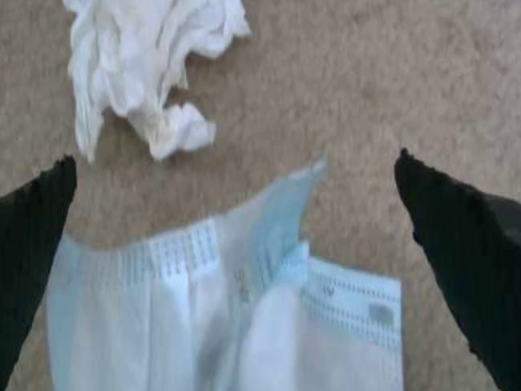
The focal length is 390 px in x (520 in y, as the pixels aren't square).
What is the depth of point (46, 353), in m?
0.134
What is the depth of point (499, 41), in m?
0.185
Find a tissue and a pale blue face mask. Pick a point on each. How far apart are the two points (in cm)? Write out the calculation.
Tissue: at (155, 1), depth ≈ 18.3 cm
Pale blue face mask: at (212, 322), depth ≈ 12.6 cm
Offset in the image plane ≈ 9.9 cm
Depth offset = 18.3 - 12.6 = 5.7 cm
Distance = √(offset in the image plane² + depth offset²) = √(9.9² + 5.7²) = 11.4 cm
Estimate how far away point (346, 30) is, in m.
0.192
